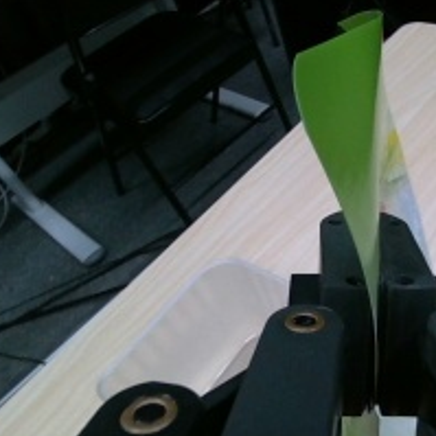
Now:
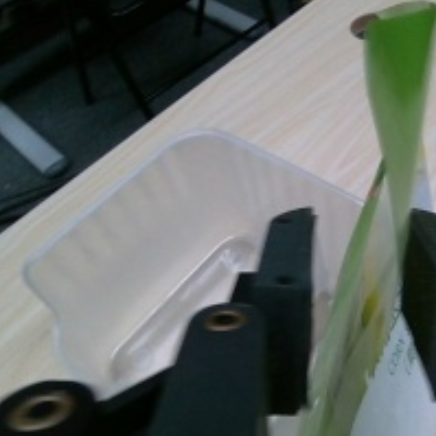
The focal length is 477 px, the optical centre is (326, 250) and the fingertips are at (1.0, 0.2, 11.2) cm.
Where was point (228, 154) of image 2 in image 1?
[247, 277]
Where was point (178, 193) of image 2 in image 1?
[209, 308]
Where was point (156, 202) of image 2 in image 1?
[192, 319]
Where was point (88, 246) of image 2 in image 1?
[143, 360]
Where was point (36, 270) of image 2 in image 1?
[106, 385]
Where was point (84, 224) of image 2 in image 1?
[140, 345]
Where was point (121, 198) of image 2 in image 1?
[166, 321]
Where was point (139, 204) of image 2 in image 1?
[179, 323]
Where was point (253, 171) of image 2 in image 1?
[266, 288]
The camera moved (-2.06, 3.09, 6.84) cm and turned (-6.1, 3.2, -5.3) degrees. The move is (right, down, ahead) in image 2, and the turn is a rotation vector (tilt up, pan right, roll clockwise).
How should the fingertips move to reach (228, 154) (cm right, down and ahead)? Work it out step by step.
Same point in image 1: (247, 277)
Lens distortion: small
With the camera's turn undone = (247, 277) rotated by (6.1, -3.2, 5.3) degrees = (219, 217)
Shift in y = 217 - 154 = 63 px
Pixels from centre = 217 - 250 = -33 px
Depth = (focal length * move down - pixels from centre * move ahead) / shift = (477 * 3.09 - (-33) * 6.84) / 63 = (1473.93 - (-225.72)) / 63 = 1699.65 / 63 = 27.0 cm
Right of the camera = (x - centre x) * depth / focal length = (228 - 326) * 27.0 / 477 = -5.5 cm
Down from the camera = (y - centre y) * depth / focal length = (154 - 250) * 27.0 / 477 = -5.4 cm
From the fingertips = (right, down, depth) - fingertips = (-5.5, -5.4, 27.0) - (1.0, 0.2, 11.2) = (-6.5, -5.6, 15.8) cm
Between the fingers? no
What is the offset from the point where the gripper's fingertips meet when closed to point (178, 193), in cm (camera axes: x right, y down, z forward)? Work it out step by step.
Same point in image 1: (209, 308)
Lens distortion: small
With the camera's turn undone = (209, 308) rotated by (6.1, -3.2, 5.3) degrees = (179, 245)
Shift in y = 245 - 193 = 52 px
Pixels from centre = 245 - 250 = -5 px
Depth = (focal length * move down - pixels from centre * move ahead) / shift = (477 * 3.09 - (-5) * 6.84) / 52 = (1473.93 - (-34.2)) / 52 = 1508.13 / 52 = 29.0 cm
Right of the camera = (x - centre x) * depth / focal length = (178 - 326) * 29.0 / 477 = -9.0 cm
Down from the camera = (y - centre y) * depth / focal length = (193 - 250) * 29.0 / 477 = -3.5 cm
From the fingertips = (right, down, depth) - fingertips = (-9.0, -3.5, 29.0) - (1.0, 0.2, 11.2) = (-10.0, -3.7, 17.8) cm
Between the fingers? no
